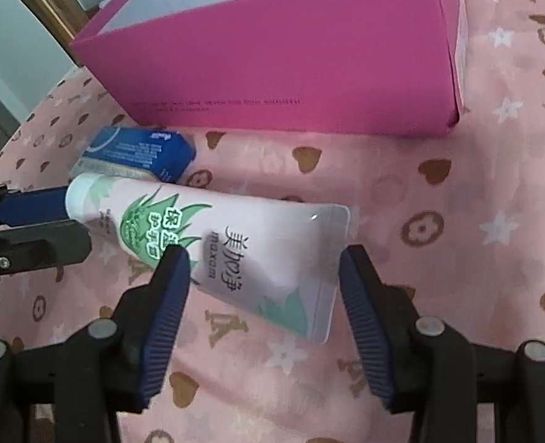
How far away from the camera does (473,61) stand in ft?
0.715

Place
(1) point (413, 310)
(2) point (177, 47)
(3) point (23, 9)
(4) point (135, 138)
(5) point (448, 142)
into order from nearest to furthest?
1. (1) point (413, 310)
2. (5) point (448, 142)
3. (2) point (177, 47)
4. (4) point (135, 138)
5. (3) point (23, 9)

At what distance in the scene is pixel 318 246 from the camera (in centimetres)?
12.6

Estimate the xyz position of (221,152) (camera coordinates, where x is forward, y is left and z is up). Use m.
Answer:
(0.267, 0.036, 0.048)

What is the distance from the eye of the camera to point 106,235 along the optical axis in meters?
0.175

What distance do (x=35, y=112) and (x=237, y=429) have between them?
1.829ft

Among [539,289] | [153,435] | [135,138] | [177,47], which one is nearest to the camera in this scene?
[539,289]

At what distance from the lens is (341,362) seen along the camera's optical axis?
16.1 centimetres

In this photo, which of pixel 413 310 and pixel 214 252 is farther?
pixel 214 252

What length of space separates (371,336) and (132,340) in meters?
0.055

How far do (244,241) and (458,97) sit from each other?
141 millimetres

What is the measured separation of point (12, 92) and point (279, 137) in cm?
147.7

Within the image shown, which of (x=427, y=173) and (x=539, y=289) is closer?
(x=539, y=289)

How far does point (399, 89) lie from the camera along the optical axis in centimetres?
18.4

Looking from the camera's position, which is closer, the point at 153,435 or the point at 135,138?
the point at 153,435

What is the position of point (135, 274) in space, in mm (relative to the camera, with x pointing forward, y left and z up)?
(241, 90, -37)

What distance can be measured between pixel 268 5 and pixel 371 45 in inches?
2.14

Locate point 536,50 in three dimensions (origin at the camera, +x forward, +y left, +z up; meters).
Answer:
(0.199, -0.185, 0.108)

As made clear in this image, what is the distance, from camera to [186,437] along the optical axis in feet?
0.546

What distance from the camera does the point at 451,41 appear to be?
0.157 m

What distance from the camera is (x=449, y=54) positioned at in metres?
0.153

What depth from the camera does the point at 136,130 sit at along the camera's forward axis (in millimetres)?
293

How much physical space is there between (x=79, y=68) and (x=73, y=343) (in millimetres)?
614
